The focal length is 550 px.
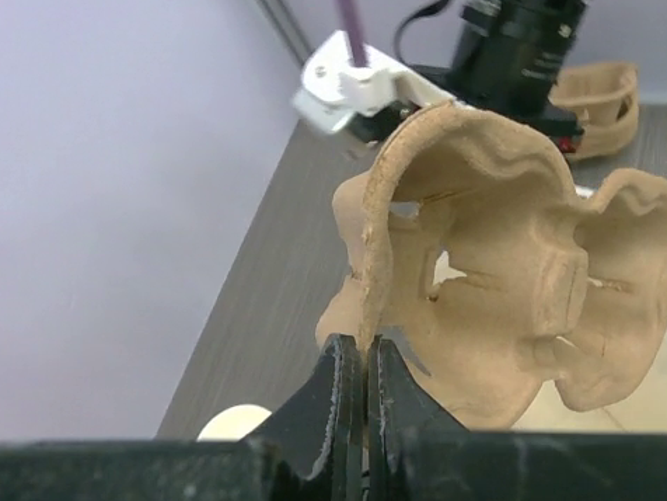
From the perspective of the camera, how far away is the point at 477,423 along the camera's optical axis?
0.173 metres

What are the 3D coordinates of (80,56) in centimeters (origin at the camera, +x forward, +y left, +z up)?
(63.4, 27.6, 21.1)

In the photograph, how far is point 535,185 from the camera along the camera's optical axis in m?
0.177

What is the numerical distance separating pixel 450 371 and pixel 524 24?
17.5cm

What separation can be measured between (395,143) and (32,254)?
58.1 centimetres

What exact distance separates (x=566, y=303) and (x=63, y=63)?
0.606 m

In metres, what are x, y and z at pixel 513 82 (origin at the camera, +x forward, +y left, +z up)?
(0.274, -0.091, 0.084)

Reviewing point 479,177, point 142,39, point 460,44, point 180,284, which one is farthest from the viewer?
point 180,284

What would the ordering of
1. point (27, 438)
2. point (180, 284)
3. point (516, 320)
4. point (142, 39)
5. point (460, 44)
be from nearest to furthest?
point (516, 320), point (460, 44), point (27, 438), point (142, 39), point (180, 284)

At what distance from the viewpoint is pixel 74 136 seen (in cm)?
63.8

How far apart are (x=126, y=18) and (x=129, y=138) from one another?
5.38 inches

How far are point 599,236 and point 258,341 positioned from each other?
0.610 metres

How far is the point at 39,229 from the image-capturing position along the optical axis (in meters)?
0.614

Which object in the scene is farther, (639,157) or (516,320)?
(639,157)

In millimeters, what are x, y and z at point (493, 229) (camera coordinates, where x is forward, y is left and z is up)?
(193, -57, 7)

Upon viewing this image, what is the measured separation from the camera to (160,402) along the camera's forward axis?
782mm

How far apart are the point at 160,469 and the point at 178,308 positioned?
79.2cm

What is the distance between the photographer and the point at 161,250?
76.0cm

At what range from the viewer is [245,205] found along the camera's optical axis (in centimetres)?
89.4

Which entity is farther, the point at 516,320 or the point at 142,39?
the point at 142,39

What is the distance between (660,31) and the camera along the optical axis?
65.9 cm

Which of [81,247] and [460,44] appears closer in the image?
[460,44]

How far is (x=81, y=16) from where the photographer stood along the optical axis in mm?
631
